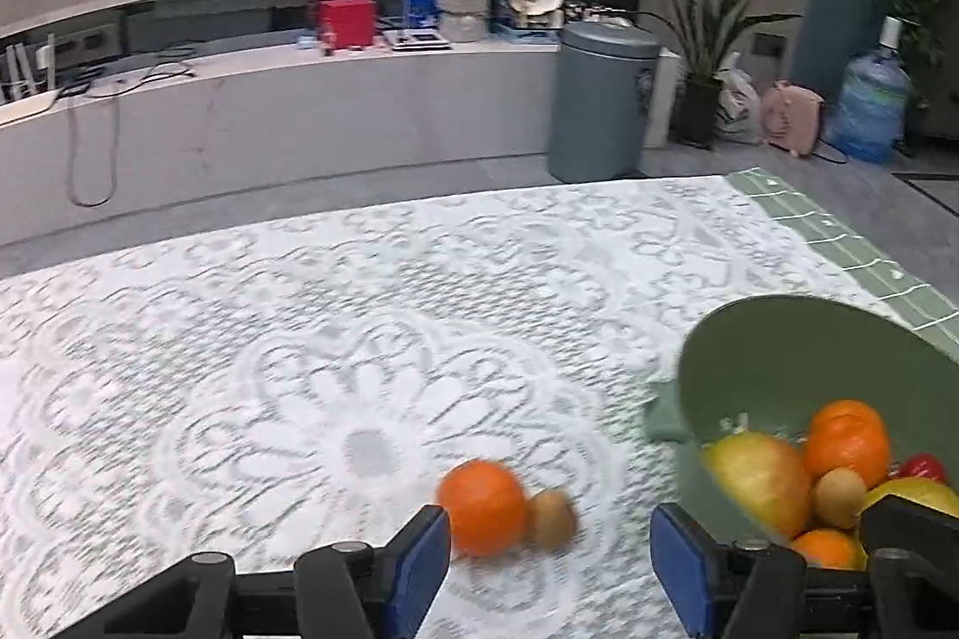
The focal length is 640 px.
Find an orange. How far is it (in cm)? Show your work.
Pixel: (480, 496)
Edges: (468, 462), (500, 551)
Span in pixels = sqrt((500 - 468)**2 + (551 - 462)**2) = 95 px
True span ~ 4.2 cm
Distance = focal length * true span / span in pixels = 640 * 4.2 / 95 = 28.3 cm
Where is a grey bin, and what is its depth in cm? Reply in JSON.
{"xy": [604, 75], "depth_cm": 142.6}
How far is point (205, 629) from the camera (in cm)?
7.1
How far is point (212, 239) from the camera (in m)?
0.485
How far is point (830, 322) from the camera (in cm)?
35.0
